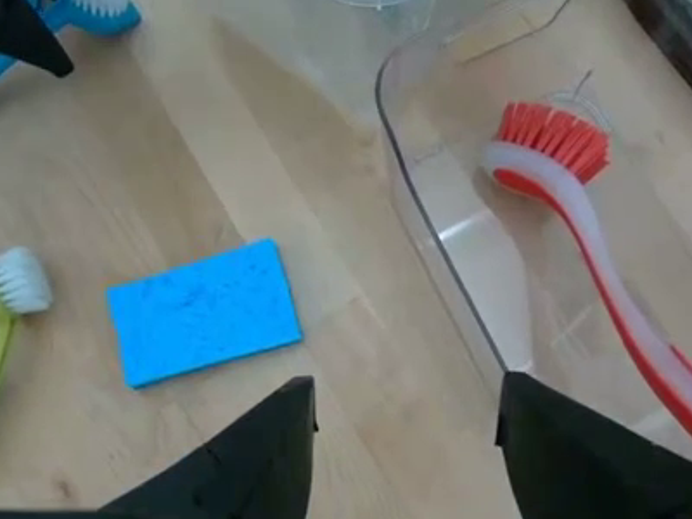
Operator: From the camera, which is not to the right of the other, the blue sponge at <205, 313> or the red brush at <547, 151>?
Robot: the blue sponge
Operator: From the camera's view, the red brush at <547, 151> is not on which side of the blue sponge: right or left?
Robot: left
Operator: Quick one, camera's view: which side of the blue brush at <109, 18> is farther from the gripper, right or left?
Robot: left
